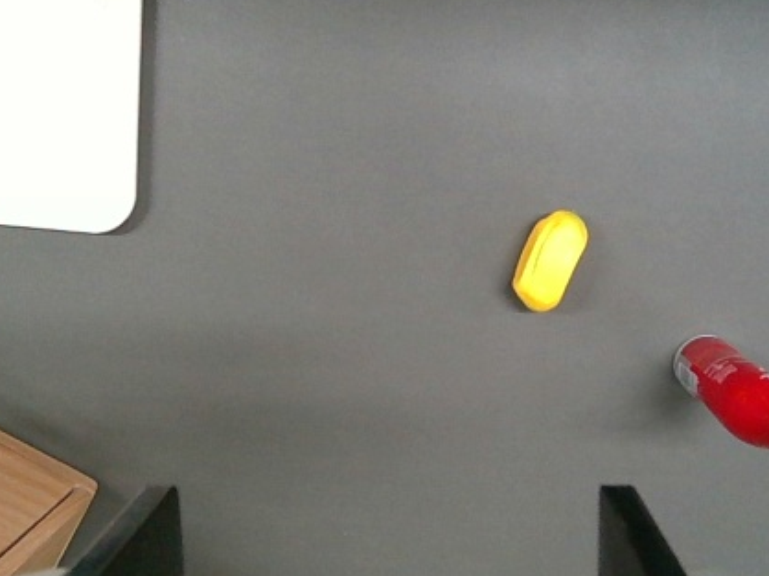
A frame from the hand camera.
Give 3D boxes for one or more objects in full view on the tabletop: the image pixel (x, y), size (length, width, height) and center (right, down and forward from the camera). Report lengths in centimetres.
- yellow object: [554, 247], [8.0, 4.1, 4.6], [12.9, -2.4, 56.6] cm

